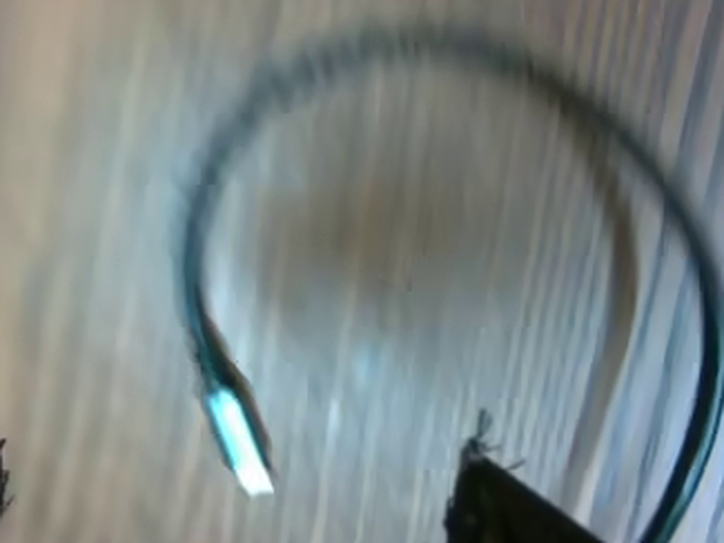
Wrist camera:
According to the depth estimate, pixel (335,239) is 17.5 centimeters from the camera.
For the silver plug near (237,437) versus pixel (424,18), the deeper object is the silver plug near (237,437).
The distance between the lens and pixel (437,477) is 18.8 centimeters.
